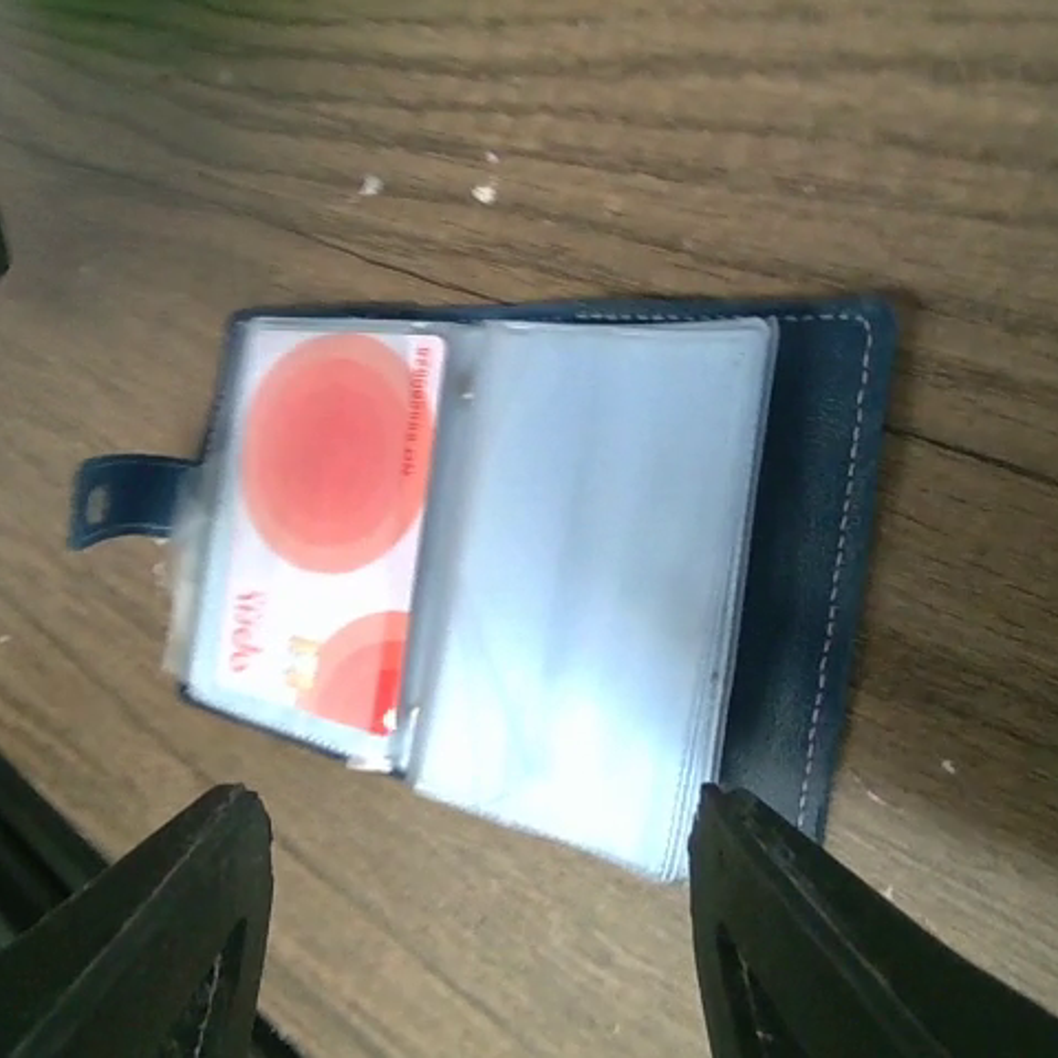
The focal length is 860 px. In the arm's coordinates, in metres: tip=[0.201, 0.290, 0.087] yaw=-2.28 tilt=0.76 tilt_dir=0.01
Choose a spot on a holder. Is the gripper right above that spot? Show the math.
Holder: at (814, 552)
Going straight down, the gripper lands at: (669, 764)
Offset right in the picture ≈ 0.024 m
Offset up in the picture ≈ 0.035 m
Picture right, in the arm's axes = (cos(yaw), sin(yaw)) = (cos(-2.28), sin(-2.28)) = (-0.651, -0.759)
Picture up, in the arm's axes = (-sin(yaw), cos(yaw)) = (0.759, -0.651)
Move = offset right · picture right + offset up · picture up = 0.024 · (-0.651, -0.759) + 0.035 · (0.759, -0.651) = (0.011, -0.041) m
Goal = tip + move = (0.201, 0.290) + (0.011, -0.041) = (0.212, 0.249) m
Distance to move = √(0.011² + (-0.041)²) = 0.042 m
Lined up (within 0.02 m)? 0.042 ≥ 0.02, so no
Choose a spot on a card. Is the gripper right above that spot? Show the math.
Card: at (329, 474)
Going straight down, the gripper lands at: (669, 764)
Offset right in the picture ≈ -0.077 m
Offset up in the picture ≈ 0.056 m
Picture right, in the arm's axes = (cos(yaw), sin(yaw)) = (cos(-2.28), sin(-2.28)) = (-0.651, -0.759)
Picture up, in the arm's axes = (-sin(yaw), cos(yaw)) = (0.759, -0.651)
Move = offset right · picture right + offset up · picture up = -0.077 · (-0.651, -0.759) + 0.056 · (0.759, -0.651) = (0.093, 0.022) m
Goal = tip + move = (0.201, 0.290) + (0.093, 0.022) = (0.294, 0.312) m
Distance to move = √(0.093² + 0.022²) = 0.096 m
Lined up (within 0.02 m)? 0.096 ≥ 0.02, so no
